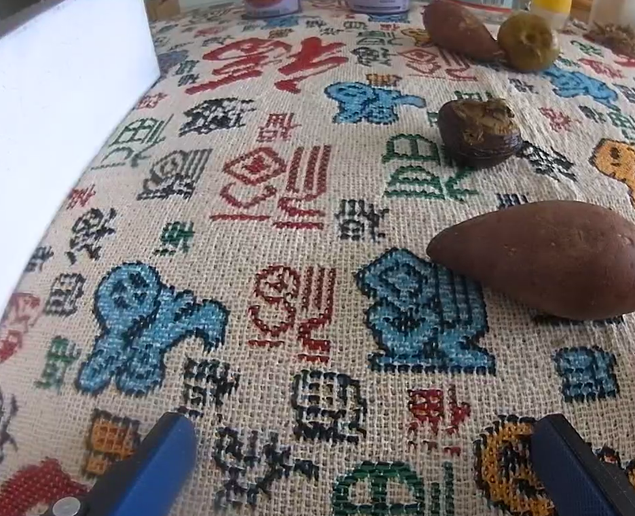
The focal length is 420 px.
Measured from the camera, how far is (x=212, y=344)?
0.135m

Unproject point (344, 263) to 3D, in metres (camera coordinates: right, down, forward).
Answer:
(0.010, 0.002, 0.154)

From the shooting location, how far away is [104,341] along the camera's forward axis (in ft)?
0.457

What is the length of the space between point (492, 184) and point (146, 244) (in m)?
0.156

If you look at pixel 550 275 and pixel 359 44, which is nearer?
pixel 550 275

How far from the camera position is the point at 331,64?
0.286 metres

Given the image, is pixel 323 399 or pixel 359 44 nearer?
pixel 323 399

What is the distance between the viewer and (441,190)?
17.9 centimetres

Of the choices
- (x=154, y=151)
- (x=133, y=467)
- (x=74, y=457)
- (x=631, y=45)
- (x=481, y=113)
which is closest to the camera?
(x=133, y=467)

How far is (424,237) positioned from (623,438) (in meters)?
0.104

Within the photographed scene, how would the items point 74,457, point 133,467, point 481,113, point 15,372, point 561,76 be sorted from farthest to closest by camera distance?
point 561,76
point 481,113
point 15,372
point 74,457
point 133,467

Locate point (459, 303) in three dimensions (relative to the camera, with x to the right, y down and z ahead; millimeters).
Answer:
(48, 15, 136)

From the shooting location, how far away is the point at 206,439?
113mm

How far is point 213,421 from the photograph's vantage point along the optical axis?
0.382 feet

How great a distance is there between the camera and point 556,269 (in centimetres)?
11.0

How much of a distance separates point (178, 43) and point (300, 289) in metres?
0.355

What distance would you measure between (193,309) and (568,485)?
0.425 ft

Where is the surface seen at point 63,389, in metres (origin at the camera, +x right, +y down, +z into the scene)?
(-0.093, 0.044, 0.126)

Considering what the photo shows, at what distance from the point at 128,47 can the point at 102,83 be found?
0.150 feet

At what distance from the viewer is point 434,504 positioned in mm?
94

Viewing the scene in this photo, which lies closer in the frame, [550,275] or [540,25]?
[550,275]

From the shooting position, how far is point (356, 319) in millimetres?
136

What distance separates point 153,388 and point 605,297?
146 millimetres
